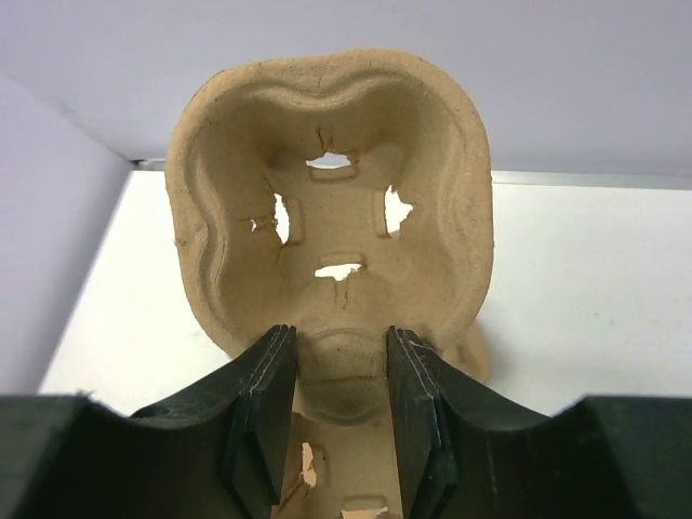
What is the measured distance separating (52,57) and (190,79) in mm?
214

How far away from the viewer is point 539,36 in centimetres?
38.9

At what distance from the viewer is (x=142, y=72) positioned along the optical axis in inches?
23.07

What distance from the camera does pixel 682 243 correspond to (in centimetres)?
48.0

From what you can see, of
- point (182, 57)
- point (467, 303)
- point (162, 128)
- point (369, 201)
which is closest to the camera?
point (467, 303)

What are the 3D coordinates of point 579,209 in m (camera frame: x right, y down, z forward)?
(0.296, -0.062, 0.532)

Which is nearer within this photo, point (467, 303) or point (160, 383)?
point (467, 303)

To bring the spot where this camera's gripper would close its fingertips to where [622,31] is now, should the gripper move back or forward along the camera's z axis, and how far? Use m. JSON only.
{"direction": "forward", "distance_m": 0.217}

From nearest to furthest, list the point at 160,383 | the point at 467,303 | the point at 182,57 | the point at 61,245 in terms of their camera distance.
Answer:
1. the point at 467,303
2. the point at 182,57
3. the point at 160,383
4. the point at 61,245

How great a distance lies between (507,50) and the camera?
41.3 cm

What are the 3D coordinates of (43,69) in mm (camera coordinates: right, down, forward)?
(-453, -285, 636)

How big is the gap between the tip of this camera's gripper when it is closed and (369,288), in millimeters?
15

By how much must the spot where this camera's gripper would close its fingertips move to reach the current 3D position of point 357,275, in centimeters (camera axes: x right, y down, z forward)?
(0.8, -1.3, 0.6)

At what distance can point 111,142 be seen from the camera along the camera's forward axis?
823 mm

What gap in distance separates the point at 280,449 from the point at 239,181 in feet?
0.31

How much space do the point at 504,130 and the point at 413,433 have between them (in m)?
0.52

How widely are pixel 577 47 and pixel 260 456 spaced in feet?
1.49

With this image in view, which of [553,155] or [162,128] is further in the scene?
[162,128]

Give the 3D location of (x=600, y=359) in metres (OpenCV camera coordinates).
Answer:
(0.284, 0.112, 0.466)

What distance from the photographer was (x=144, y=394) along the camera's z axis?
2.122ft

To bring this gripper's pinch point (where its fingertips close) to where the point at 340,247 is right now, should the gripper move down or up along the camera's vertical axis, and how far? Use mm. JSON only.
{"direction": "up", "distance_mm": 23}

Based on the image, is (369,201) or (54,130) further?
(54,130)

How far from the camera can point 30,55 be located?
1.998 ft

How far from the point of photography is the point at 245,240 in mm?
153

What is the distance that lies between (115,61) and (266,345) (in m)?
0.62

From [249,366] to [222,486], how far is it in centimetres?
3.9

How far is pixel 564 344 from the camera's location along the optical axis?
48.3 cm
